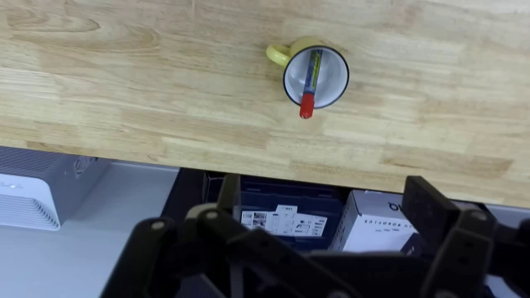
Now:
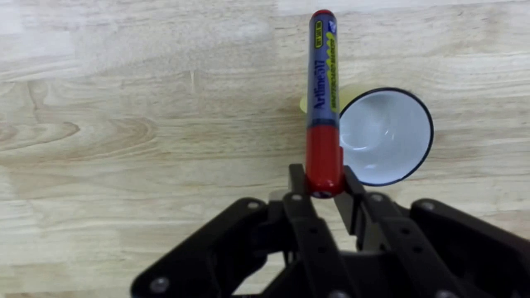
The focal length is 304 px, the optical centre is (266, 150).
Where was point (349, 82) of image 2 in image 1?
[306, 34]
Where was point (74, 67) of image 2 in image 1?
out of view
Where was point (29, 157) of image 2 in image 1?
[56, 40]
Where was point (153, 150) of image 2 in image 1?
[155, 55]
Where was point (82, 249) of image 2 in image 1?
[91, 118]
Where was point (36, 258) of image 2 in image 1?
[54, 119]
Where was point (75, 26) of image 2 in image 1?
out of view
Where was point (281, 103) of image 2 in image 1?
[256, 39]
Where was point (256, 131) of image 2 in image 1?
[234, 56]
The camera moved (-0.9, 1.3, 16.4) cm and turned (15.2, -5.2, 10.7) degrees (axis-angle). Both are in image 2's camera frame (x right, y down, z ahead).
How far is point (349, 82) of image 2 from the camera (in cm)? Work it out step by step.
Same point in image 1: (306, 34)
Lens distortion: small
Without the rotation = (306, 34) rotated by (-15.2, 5.2, -10.7) degrees = (317, 111)
Shift in x = 317 - 349 = -32 px
Pixels from centre = 317 - 266 = 51 px
Depth = (focal length * move right - pixels from centre * move ahead) / shift = (304 * (-0.9) - 51 * 16.4) / (-32) = (-273.6 - 836.4) / (-32) = -1110 / (-32) = 34.7 cm
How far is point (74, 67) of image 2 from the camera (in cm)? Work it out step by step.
Same point in image 1: out of view, so can't triangulate
Depth by eye ≈ 35.3 cm
